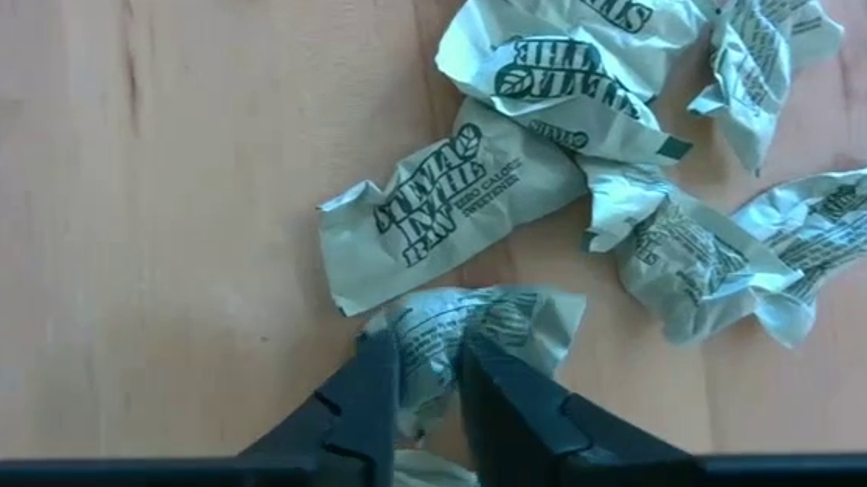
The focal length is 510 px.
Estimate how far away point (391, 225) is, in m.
0.105
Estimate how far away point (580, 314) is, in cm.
10.6
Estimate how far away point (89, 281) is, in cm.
10.7
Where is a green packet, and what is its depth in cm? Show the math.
Position in the image: (492, 179)
Edge pixels: (324, 260), (539, 139)
Size in pixels = √((539 − 324)² + (260 − 139)²) = 247 px
Real size ≈ 5.3 cm
Distance from the camera = focal length × real size ÷ size in pixels = 510 × 5.3 ÷ 247 = 10.9 cm
